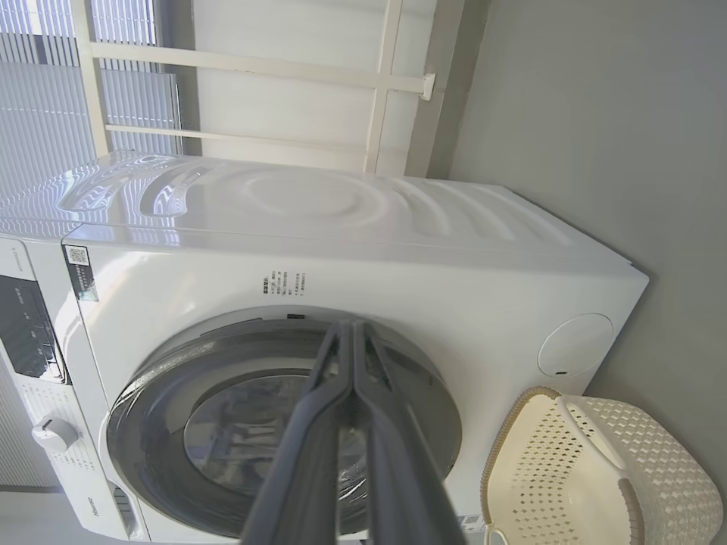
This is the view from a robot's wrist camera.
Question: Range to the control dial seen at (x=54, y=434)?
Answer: 44.8 cm

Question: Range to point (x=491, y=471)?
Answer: 59.8 cm

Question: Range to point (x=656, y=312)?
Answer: 47.5 cm

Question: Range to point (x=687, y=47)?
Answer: 43.9 cm

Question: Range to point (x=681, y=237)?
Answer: 44.8 cm

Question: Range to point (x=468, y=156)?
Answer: 103.5 cm

